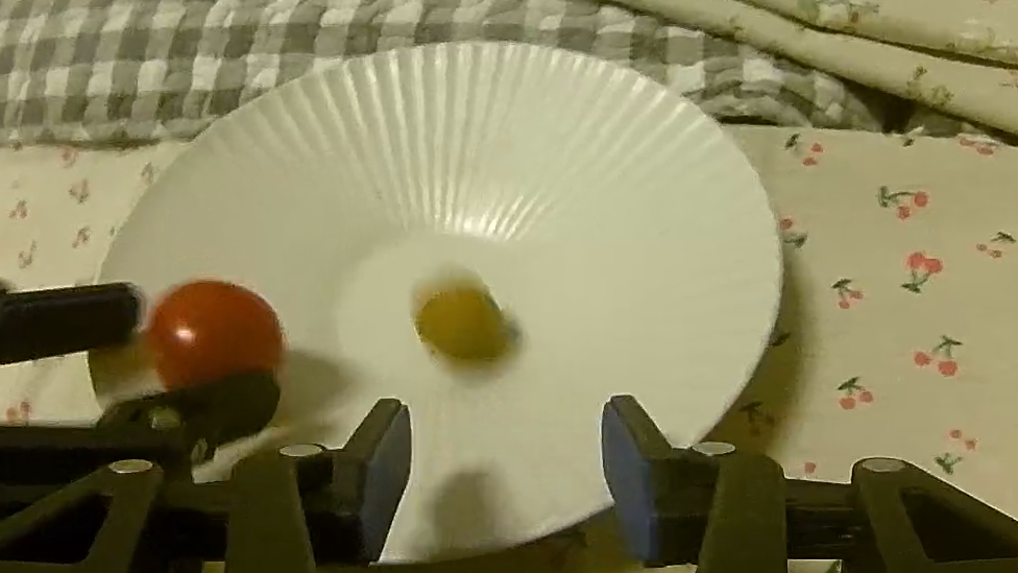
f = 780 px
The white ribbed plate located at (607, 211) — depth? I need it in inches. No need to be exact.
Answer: around 10 in
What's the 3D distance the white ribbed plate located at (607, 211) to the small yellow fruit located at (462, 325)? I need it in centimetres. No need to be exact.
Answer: around 7 cm
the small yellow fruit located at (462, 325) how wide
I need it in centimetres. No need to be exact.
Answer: around 2 cm
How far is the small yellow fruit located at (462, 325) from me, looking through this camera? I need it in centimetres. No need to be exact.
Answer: around 23 cm
